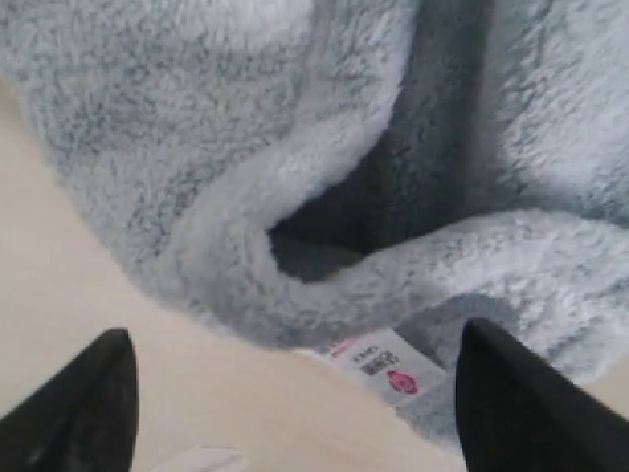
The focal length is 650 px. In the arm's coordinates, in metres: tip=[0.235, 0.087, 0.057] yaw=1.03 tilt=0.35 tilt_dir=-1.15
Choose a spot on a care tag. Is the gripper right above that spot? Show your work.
Care tag: at (384, 371)
Going straight down, the gripper lands at: (304, 327)
Offset right in the picture: about 0.019 m
Offset up in the picture: about -0.051 m
Picture right, in the arm's axes = (cos(yaw), sin(yaw)) = (cos(1.03), sin(1.03)) = (0.515, 0.857)
Picture up, in the arm's axes = (-sin(yaw), cos(yaw)) = (-0.857, 0.515)
Move = offset right * picture right + offset up * picture up = 0.019 * (0.515, 0.857) + (-0.051) * (-0.857, 0.515) = (0.053, -0.010) m
Target = tip + move = (0.235, 0.087) + (0.053, -0.010) = (0.288, 0.077) m
Distance to move = sqrt(0.053^2 + (-0.010)^2) = 0.054 m
Lined up (within 0.02 m)? 0.054 >= 0.02, so no
